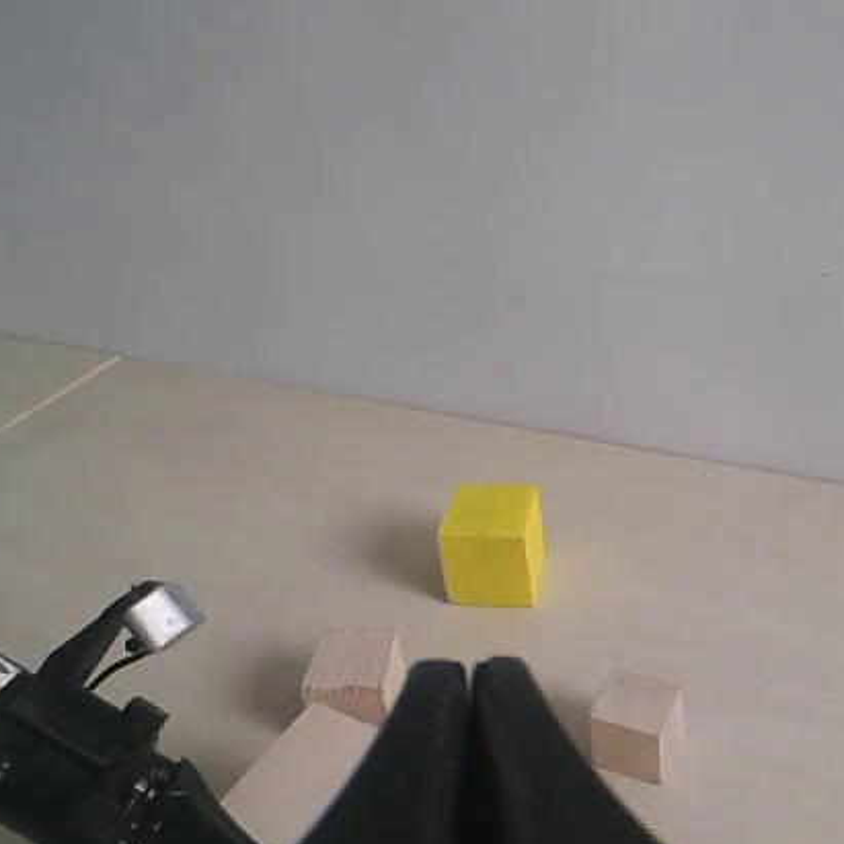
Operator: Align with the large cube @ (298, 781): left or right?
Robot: Left
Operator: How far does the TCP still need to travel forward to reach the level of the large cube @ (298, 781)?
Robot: 29.5 centimeters
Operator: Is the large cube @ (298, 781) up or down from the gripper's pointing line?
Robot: Down
